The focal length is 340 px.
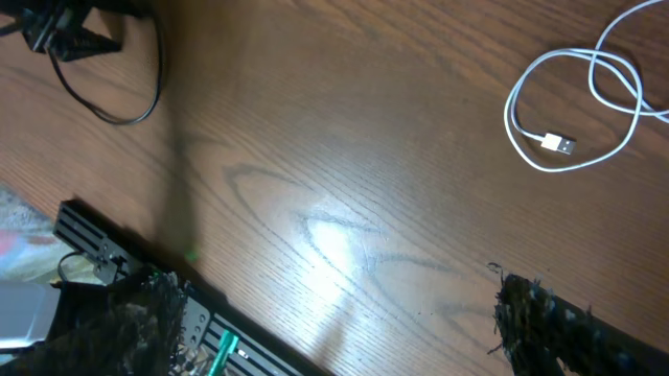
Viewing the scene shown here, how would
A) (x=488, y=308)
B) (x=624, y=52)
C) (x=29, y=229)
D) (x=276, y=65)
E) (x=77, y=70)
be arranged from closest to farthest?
(x=624, y=52), (x=488, y=308), (x=276, y=65), (x=77, y=70), (x=29, y=229)

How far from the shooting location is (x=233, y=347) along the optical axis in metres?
0.439

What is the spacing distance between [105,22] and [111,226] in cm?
29.3

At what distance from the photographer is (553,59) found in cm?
31.2

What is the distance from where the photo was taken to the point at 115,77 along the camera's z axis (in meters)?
0.473

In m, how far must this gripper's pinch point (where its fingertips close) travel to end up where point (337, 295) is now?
0.330

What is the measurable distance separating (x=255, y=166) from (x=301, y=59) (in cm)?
14.0

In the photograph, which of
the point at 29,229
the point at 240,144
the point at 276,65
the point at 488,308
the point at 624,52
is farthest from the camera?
the point at 29,229

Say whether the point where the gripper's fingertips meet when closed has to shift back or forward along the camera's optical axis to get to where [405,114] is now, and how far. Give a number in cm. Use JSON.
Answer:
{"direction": "forward", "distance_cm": 26.4}

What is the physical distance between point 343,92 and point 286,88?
0.069 meters

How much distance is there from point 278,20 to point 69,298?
379 millimetres

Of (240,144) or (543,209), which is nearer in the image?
(543,209)

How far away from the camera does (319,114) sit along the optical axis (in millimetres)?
388

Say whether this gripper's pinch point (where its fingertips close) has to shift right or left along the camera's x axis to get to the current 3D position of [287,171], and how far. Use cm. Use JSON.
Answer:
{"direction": "left", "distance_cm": 5.2}

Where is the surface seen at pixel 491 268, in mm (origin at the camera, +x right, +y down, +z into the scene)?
(167, 86, 352)

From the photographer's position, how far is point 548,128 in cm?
32.0

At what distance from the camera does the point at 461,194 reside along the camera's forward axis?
35.2 centimetres

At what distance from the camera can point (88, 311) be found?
0.364 m

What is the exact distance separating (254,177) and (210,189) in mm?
69

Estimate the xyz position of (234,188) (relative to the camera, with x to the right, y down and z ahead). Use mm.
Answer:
(-124, 3, 436)

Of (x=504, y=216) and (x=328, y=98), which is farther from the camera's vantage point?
(x=328, y=98)

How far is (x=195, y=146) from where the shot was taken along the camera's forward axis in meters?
0.446

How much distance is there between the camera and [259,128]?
0.414 metres

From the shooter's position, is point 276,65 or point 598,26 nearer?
point 598,26

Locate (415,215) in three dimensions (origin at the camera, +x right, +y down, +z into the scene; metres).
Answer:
(0.092, 0.032, 0.369)

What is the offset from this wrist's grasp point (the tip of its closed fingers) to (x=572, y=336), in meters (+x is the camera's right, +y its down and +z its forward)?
(0.045, -0.007, -0.033)

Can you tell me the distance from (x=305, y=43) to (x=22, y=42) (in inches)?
18.63
